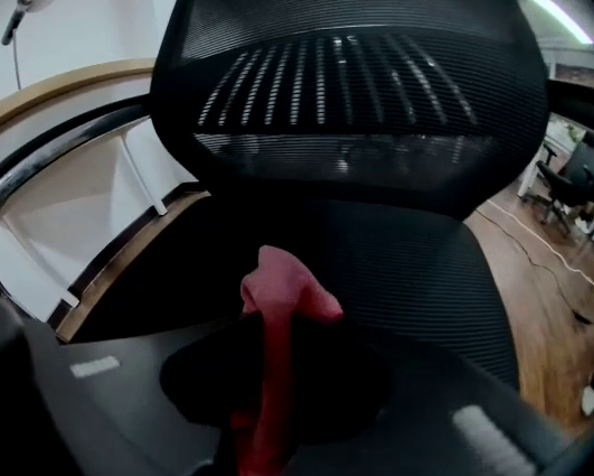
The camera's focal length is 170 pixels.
The spot at (191, 180) vs the spot at (151, 136), which is nearer the lens?
A. the spot at (191, 180)
B. the spot at (151, 136)
B.
Using depth, how far is the spot at (265, 127) from the spot at (269, 356)?
A. 9 in
B. 5 in
A.
I'm checking: the spot at (142, 178) further than 60 in from the camera?
A. No
B. Yes
A.
What is the distance between the spot at (191, 180) and the spot at (397, 130), measured point to point?
A. 271 in
B. 130 in
C. 62 in
D. 30 in
C.
Tell me the distance between the spot at (151, 136) and the spot at (142, 178).
A. 6 in
B. 13 in
B.
quick q: the spot at (397, 130) under 13 in from the cam?
A. Yes
B. No
A.
Which is the far one, the spot at (269, 356) or the spot at (265, 127)?
A. the spot at (265, 127)
B. the spot at (269, 356)
A.
Range to the spot at (376, 248)?
A. 4 in
B. 7 in
B.
